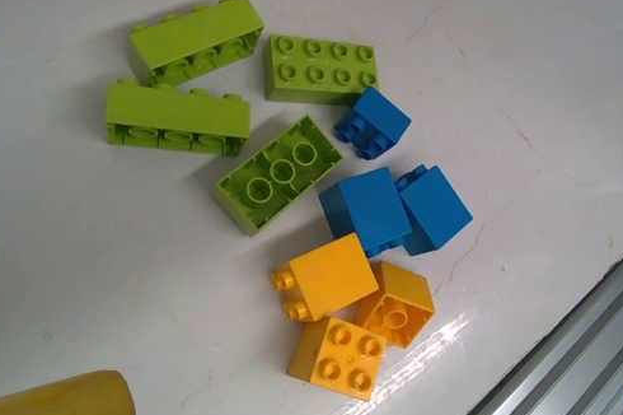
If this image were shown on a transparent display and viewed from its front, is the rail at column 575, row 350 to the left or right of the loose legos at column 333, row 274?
right
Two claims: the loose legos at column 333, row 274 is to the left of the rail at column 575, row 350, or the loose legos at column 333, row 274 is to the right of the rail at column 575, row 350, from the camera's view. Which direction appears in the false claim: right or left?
right
